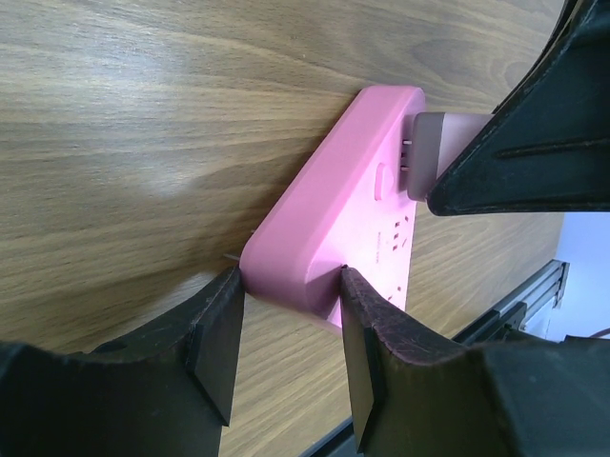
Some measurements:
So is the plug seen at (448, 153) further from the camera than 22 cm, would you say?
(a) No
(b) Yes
(a) No
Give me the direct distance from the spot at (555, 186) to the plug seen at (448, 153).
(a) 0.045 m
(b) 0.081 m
(a) 0.045 m
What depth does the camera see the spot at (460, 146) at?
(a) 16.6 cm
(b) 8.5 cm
(a) 16.6 cm
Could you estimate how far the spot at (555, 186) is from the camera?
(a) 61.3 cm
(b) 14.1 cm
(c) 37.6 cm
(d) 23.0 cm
(b) 14.1 cm
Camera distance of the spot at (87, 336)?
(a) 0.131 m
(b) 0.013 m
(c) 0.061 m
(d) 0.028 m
(a) 0.131 m
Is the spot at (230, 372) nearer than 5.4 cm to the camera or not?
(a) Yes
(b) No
(b) No
